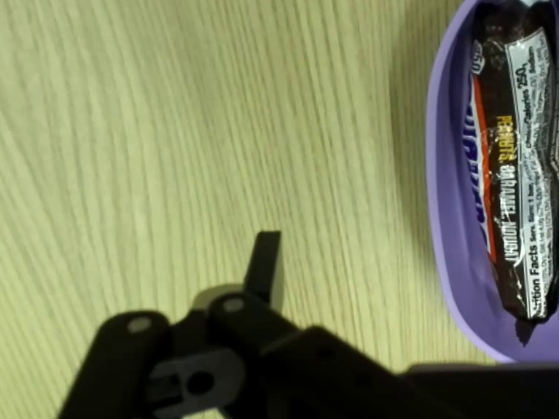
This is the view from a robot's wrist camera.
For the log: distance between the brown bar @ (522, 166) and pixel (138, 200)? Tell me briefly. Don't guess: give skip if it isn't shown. Roughly 15.8 cm.
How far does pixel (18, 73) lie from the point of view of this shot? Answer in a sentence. It's about 22.2 cm away.
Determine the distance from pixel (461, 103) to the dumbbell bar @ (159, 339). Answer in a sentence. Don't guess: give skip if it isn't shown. skip
